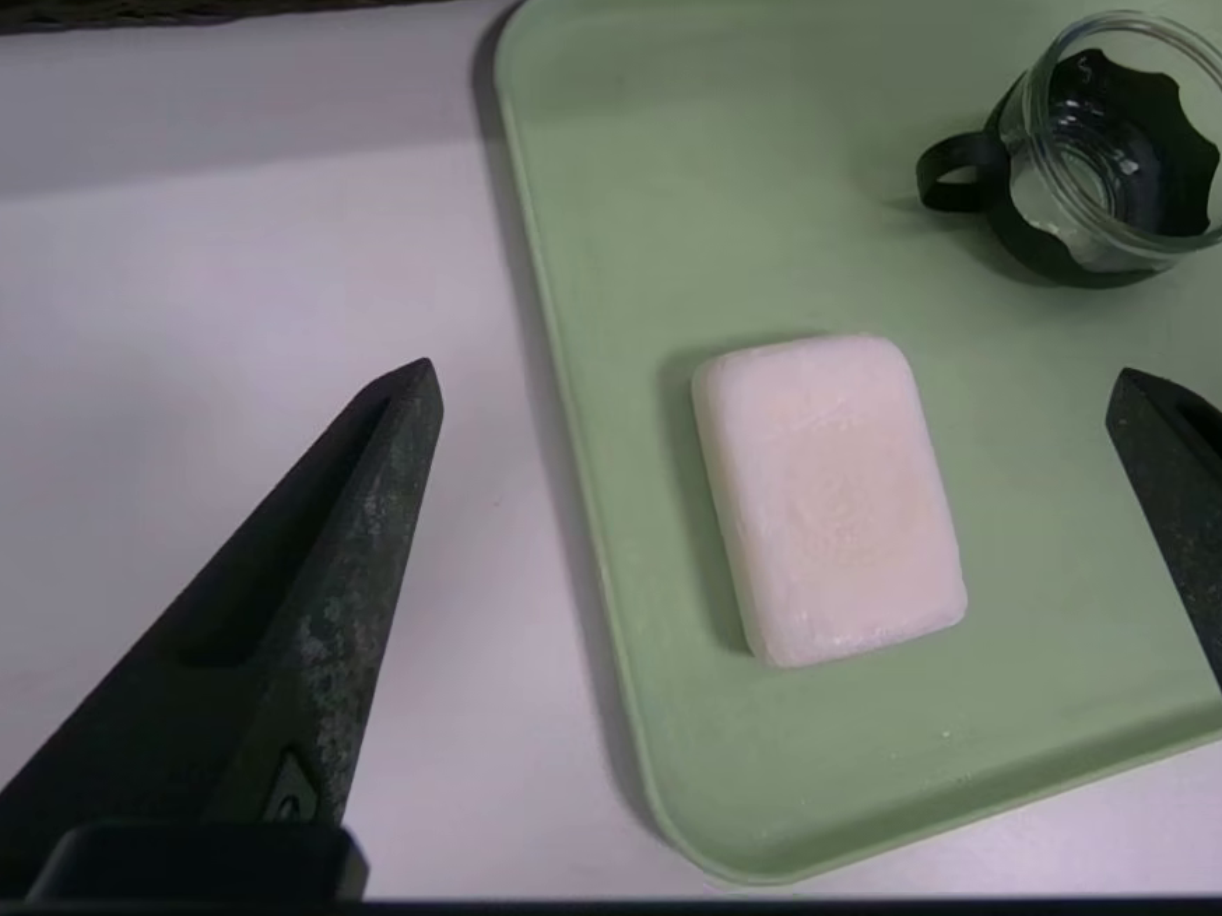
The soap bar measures 6.2 cm across.
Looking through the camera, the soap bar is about 24.0 cm away.
